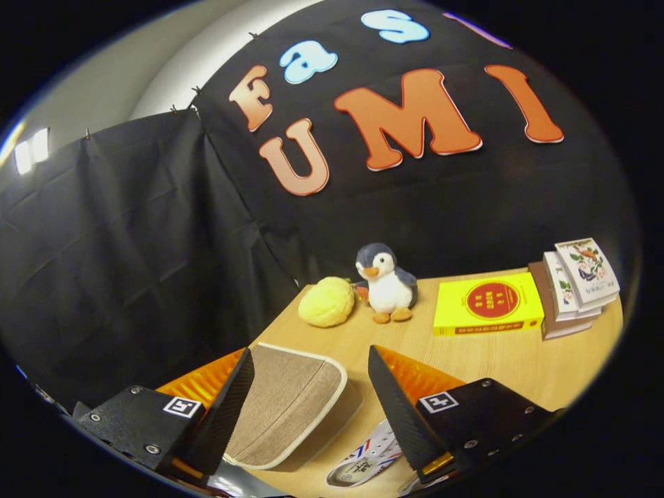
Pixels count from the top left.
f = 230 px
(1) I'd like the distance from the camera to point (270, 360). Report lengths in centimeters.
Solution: about 36.3 cm
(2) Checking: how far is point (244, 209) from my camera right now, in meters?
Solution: about 1.192 m
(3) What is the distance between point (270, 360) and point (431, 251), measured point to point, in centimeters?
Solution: about 66.2 cm
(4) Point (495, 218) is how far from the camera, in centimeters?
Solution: about 57.1 cm
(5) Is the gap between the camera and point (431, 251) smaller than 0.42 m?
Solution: no
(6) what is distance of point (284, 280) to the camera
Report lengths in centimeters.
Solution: about 127.3 cm
